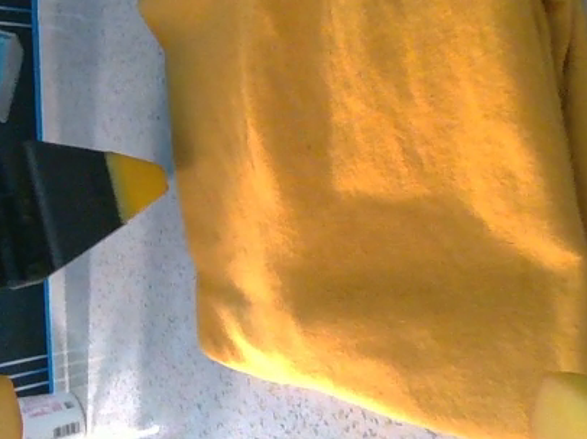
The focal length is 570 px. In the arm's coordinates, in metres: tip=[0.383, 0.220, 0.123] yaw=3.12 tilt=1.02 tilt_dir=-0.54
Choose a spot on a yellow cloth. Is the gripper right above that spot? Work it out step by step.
Yellow cloth: pixel (383, 97)
Going straight down, the gripper lands at: (575, 316)
Gap right in the image ≈ -0.053 m
Gap up in the image ≈ 0.063 m
Image right, in the arm's axes = (cos(yaw), sin(yaw)) = (cos(3.12), sin(3.12)) = (-1.000, 0.022)
Image up, in the arm's axes = (-sin(yaw), cos(yaw)) = (-0.022, -1.000)
Move = gap right · image right + gap up · image up = -0.053 · (-1.000, 0.022) + 0.063 · (-0.022, -1.000) = (0.052, -0.064) m
New position = tip + move = (0.383, 0.220) + (0.052, -0.064) = (0.435, 0.156) m
Length of the move = √(0.052² + (-0.064)²) = 0.082 m
Lined up (within 0.02 m)? 0.082 ≥ 0.02, so no
